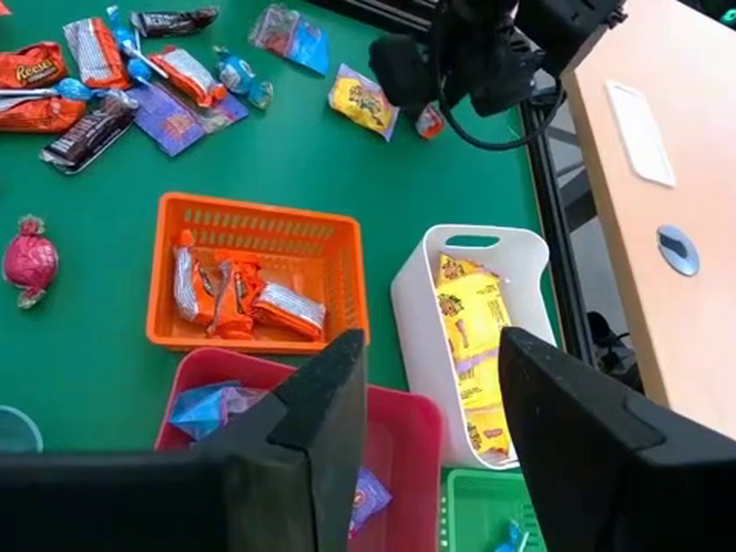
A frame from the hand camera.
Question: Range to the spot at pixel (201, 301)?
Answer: ~0.369 meters

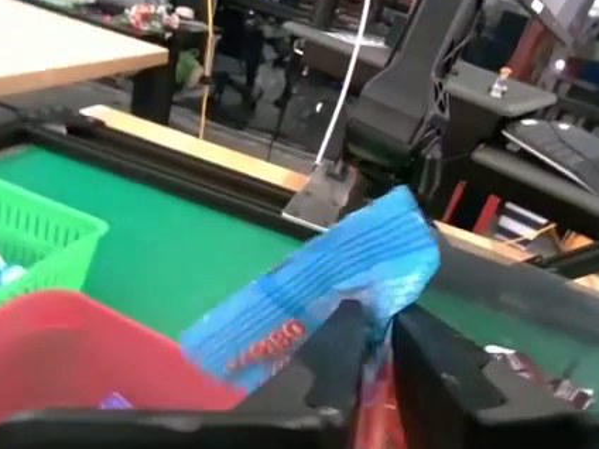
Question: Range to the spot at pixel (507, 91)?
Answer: ~0.868 meters

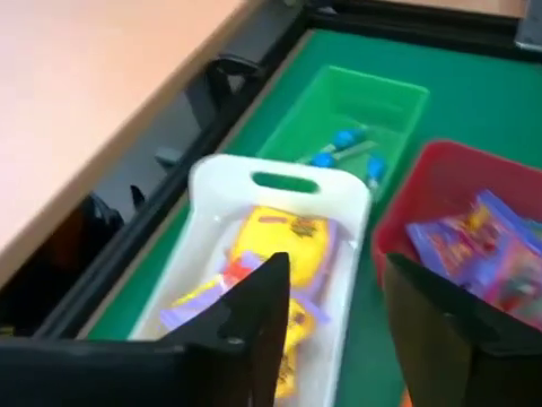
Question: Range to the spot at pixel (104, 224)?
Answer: ~0.865 meters

